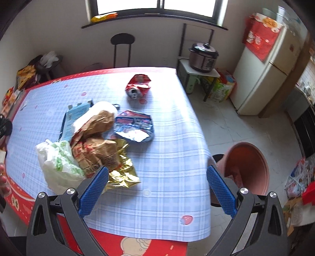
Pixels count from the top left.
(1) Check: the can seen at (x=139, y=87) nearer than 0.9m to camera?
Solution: Yes
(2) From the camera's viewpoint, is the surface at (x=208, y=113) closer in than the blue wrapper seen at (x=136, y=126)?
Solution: No
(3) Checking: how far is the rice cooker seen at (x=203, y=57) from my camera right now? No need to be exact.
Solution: Around 0.87m
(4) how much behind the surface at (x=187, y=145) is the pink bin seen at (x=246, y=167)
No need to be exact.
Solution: Around 0.12m
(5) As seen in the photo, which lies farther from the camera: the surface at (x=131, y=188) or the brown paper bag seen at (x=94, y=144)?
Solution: The surface at (x=131, y=188)
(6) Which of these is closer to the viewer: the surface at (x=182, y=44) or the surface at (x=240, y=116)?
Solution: The surface at (x=182, y=44)
